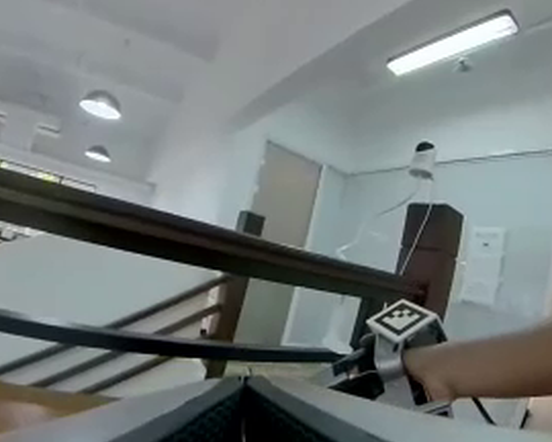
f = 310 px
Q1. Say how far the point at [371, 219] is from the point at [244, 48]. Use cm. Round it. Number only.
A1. 236

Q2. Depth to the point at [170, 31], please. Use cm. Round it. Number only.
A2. 361

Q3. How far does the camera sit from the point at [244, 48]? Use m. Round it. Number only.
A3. 2.98

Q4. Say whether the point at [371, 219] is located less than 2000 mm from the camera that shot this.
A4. no

